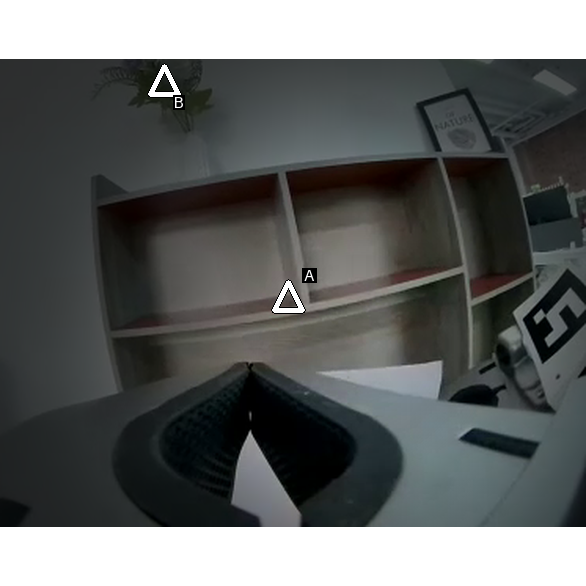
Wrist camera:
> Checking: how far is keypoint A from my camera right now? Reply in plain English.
0.470 m.
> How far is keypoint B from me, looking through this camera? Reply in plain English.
The camera is 0.270 m from keypoint B.
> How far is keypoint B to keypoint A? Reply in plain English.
Close to 0.471 m.
